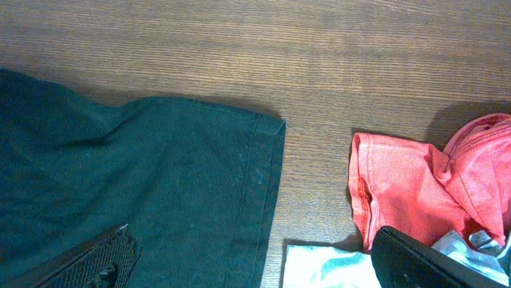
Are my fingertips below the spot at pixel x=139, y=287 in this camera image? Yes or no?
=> No.
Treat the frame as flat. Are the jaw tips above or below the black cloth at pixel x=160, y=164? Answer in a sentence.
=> The jaw tips appear below the black cloth at pixel x=160, y=164 in the frame.
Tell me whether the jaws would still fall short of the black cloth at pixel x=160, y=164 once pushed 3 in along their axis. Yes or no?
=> yes
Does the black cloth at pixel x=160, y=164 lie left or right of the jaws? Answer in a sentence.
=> To bring the tool in line with the black cloth at pixel x=160, y=164, nudge it left.
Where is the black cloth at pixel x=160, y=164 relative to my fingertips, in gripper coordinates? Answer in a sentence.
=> Move the gripper 3.5 in to the left, 2.0 in down and 5.7 in forward.
